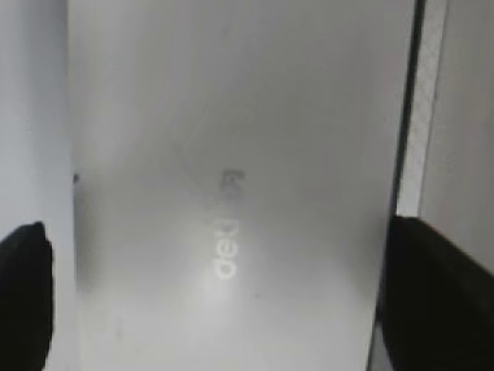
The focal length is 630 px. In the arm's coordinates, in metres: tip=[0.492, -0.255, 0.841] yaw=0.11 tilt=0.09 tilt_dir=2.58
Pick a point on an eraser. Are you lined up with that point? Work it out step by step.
Eraser: pixel (239, 156)
Spot straight below the gripper: (217, 239)
Error right in the image ~ 0.005 m
Error up in the image ~ 0.019 m
Image right, in the arm's axes = (cos(yaw), sin(yaw)) = (cos(0.11), sin(0.11)) = (0.994, 0.110)
Image up, in the arm's axes = (-sin(yaw), cos(yaw)) = (-0.110, 0.994)
Move = error right * image right + error up * image up = 0.005 * (0.994, 0.110) + 0.019 * (-0.110, 0.994) = (0.003, 0.019) m
New position = tip + move = (0.492, -0.255) + (0.003, 0.019) = (0.495, -0.236) m
Length of the move = sqrt(0.003**2 + 0.019**2) = 0.019 m
Lined up (within 0.02 m)? 0.019 < 0.02, so yes
